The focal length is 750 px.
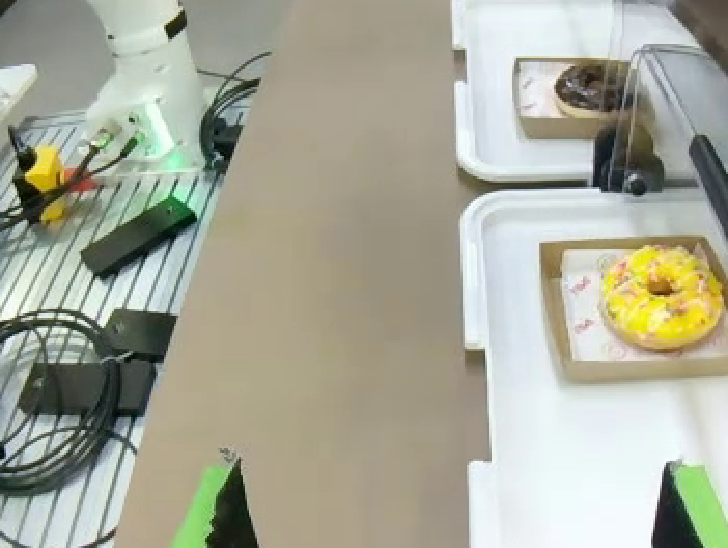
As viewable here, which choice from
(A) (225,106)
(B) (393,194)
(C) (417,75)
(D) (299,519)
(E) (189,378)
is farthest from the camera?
(A) (225,106)

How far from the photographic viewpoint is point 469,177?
0.725 meters

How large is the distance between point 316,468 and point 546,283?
0.232m

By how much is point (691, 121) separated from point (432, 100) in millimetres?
443

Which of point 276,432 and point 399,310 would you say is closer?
point 276,432

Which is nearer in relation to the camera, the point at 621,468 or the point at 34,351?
the point at 621,468

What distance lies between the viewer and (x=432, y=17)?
39.77 inches

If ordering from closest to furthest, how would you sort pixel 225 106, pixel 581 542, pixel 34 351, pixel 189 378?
pixel 581 542 < pixel 189 378 < pixel 34 351 < pixel 225 106

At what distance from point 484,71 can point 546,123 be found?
0.160 meters

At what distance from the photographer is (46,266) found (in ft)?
3.088

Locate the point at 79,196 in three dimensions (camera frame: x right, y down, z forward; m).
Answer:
(-0.415, -0.113, 1.042)

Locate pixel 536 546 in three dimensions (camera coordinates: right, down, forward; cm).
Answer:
(10.4, 16.7, 43.1)

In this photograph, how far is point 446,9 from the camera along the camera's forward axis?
1.027m

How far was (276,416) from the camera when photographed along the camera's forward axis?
1.777ft

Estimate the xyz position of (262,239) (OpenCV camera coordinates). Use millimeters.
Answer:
(-95, -32, 695)

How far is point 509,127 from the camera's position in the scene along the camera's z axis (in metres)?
0.764

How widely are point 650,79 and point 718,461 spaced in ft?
0.914

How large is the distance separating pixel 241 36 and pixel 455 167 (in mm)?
2398

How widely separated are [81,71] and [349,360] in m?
2.808

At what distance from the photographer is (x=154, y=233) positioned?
0.942 meters

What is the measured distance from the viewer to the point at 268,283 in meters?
0.649

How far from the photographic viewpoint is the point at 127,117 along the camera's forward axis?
1027 mm

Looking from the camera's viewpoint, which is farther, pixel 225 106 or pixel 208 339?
pixel 225 106
